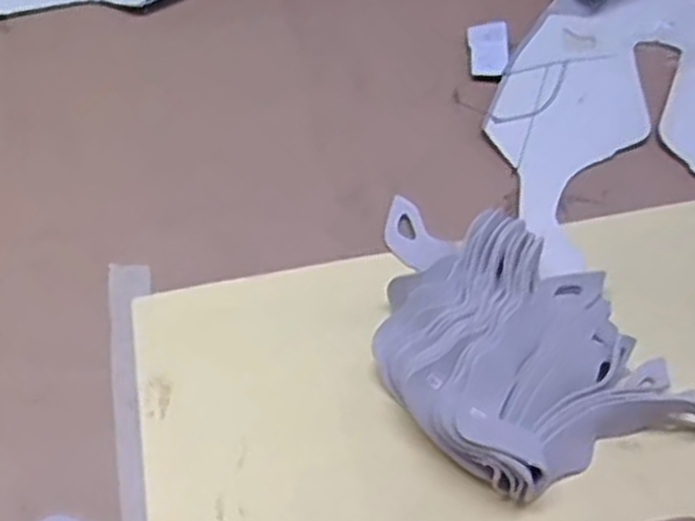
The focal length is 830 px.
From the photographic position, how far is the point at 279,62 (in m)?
0.547

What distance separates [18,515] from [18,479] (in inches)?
0.69

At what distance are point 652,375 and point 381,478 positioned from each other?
0.150 m

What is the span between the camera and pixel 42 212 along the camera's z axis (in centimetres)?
48.0

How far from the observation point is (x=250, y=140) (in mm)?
517

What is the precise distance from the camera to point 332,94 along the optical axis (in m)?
0.533

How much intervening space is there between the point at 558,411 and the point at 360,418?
0.317 ft

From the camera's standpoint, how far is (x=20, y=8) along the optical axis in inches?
22.25

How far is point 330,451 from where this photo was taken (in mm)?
416

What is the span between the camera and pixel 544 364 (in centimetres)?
41.3

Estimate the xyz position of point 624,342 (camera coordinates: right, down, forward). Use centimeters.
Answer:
(14.4, 4.2, 44.1)

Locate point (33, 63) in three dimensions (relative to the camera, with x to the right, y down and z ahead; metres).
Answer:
(-0.209, -0.131, 0.536)

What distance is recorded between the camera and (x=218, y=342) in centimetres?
44.2

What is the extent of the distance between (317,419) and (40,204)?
20.9cm

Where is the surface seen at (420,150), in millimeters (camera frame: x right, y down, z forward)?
(45, -69, 511)

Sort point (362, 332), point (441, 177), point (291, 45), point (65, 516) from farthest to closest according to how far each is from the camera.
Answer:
point (291, 45)
point (441, 177)
point (362, 332)
point (65, 516)

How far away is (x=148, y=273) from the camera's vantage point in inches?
18.28

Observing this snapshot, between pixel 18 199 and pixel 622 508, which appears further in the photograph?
pixel 18 199

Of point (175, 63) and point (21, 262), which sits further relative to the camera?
point (175, 63)

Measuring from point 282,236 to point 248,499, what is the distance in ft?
0.498

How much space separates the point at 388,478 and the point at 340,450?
0.088 feet

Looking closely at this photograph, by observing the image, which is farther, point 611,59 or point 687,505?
point 611,59

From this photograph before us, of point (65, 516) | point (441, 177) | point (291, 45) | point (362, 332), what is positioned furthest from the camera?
point (291, 45)
